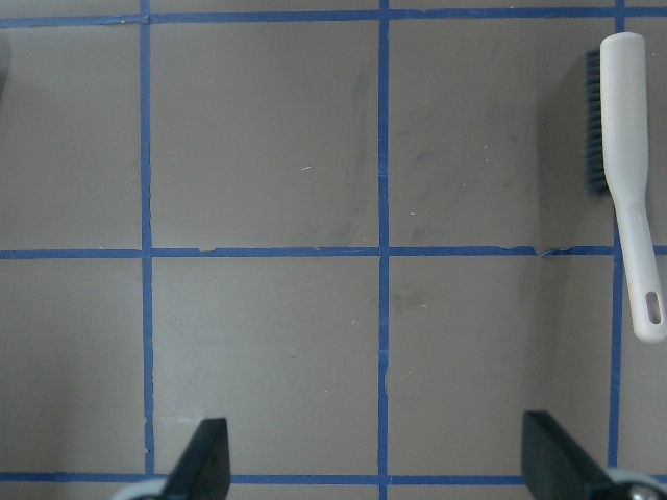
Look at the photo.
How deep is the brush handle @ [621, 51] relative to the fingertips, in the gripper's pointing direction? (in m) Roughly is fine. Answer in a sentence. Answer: I'd say 0.30 m.
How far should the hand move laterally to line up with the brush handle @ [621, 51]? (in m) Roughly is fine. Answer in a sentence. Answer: My estimate is 0.24 m right.
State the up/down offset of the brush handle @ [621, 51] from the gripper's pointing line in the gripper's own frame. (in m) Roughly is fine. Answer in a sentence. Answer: The brush handle @ [621, 51] is 0.21 m up.
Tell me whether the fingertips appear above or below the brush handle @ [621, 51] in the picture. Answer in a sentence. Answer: The fingertips appear below the brush handle @ [621, 51] in the picture.
